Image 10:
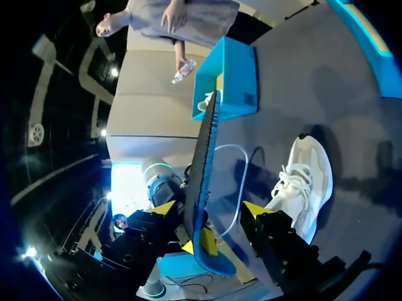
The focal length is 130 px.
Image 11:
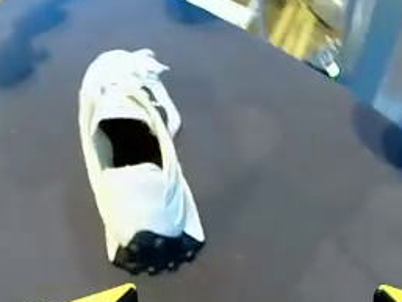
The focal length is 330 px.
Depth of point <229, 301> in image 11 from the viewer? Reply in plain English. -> About 268 mm from the camera.
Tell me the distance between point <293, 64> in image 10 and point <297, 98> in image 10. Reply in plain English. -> roughly 112 mm
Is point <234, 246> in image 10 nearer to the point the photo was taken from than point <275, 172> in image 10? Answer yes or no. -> no
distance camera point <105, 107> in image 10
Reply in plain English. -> The depth is 3863 mm.
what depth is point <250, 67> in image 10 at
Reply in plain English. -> About 396 mm from the camera.
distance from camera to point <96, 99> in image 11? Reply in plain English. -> It's 296 mm away.
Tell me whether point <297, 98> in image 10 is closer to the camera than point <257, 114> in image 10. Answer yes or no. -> yes
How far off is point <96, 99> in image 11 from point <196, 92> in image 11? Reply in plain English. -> Around 176 mm.
